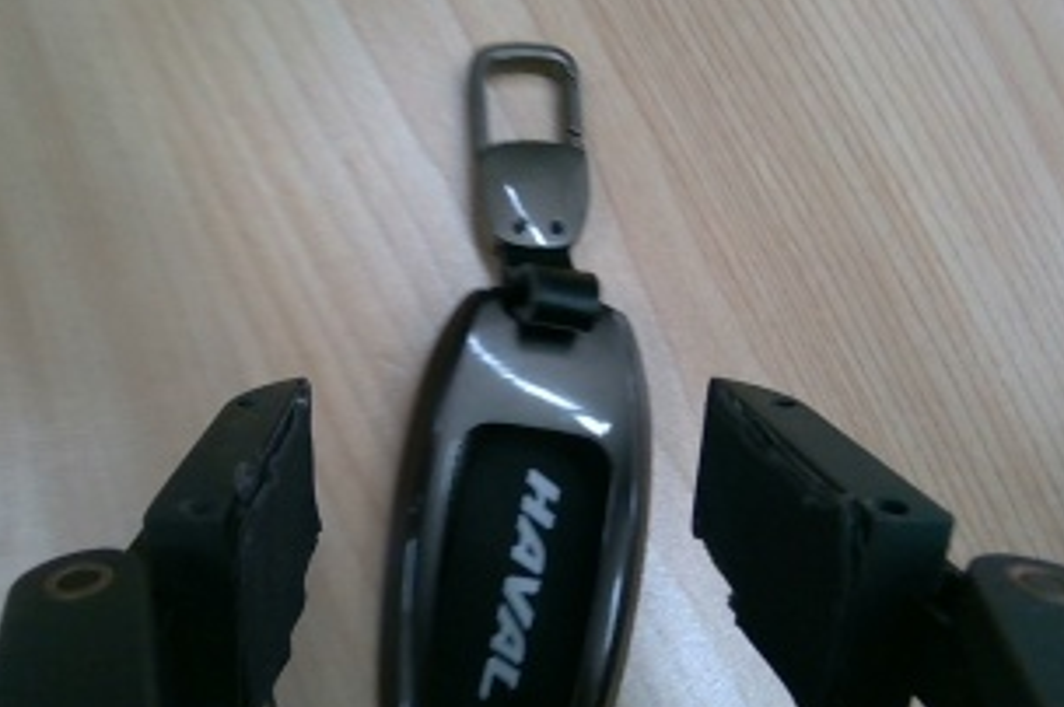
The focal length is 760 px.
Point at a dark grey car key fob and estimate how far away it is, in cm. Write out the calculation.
Pixel: (519, 523)
Edge pixels: (413, 420), (646, 444)
Size in the image = √((646 - 413)² + (444 - 420)²) = 234 px
Real size ≈ 3.8 cm
Distance = focal length · real size / size in the image = 760 · 3.8 / 234 = 12.3 cm
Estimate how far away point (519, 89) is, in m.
0.150
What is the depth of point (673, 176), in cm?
14.9
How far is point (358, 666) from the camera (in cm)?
13.2
